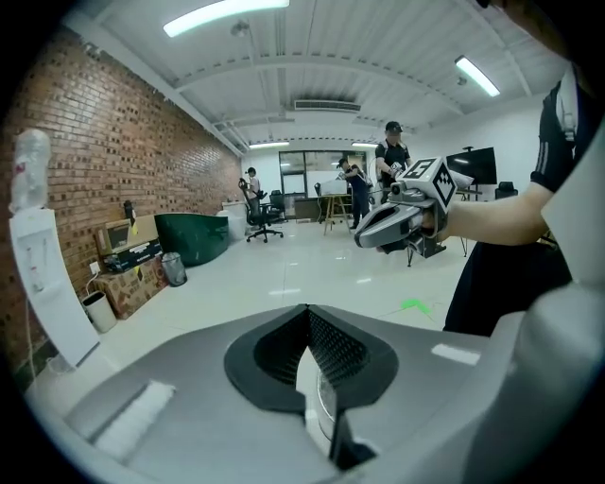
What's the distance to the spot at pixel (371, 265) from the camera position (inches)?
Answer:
Roughly 51.1 inches
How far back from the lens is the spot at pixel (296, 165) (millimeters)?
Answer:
Roughly 4590 millimeters
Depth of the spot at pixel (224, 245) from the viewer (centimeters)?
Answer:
Roughly 200.5 centimeters
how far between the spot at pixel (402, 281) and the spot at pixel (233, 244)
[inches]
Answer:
Roughly 98.0 inches
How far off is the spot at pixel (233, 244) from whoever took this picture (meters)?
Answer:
Roughly 2.379 meters
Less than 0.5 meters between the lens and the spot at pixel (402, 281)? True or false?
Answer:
False
